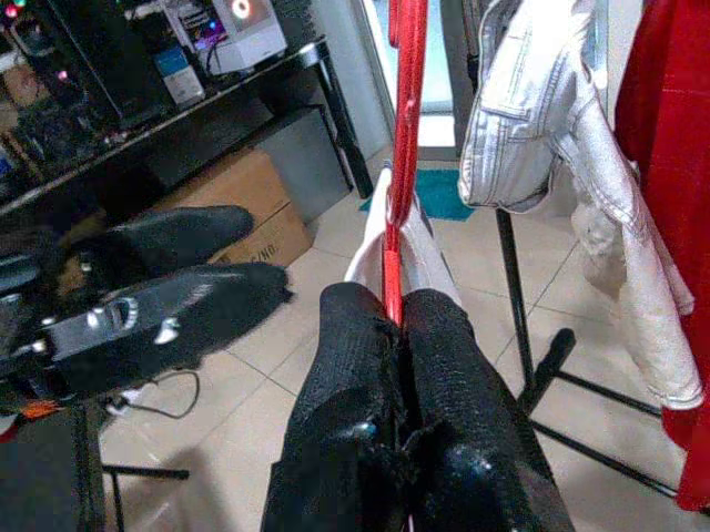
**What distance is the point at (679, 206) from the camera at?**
Approximately 46.0 centimetres.

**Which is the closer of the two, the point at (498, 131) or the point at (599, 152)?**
The point at (599, 152), it seems.

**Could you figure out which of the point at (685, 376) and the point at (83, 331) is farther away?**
The point at (685, 376), by depth.

